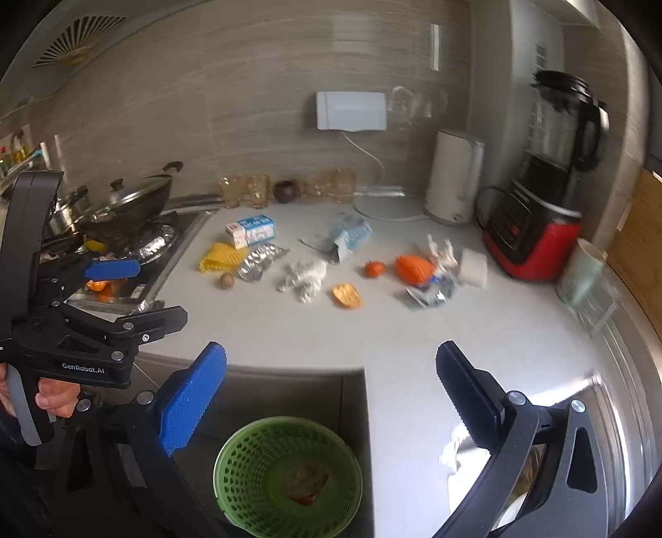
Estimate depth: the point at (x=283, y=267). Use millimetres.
~521 mm.

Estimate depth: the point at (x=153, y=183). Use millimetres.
~498 mm.

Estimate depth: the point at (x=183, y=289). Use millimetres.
~471 mm.

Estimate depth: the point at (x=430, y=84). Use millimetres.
~550 mm.

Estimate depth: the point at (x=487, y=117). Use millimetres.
~511 mm.

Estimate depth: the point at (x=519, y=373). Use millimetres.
~305 mm.

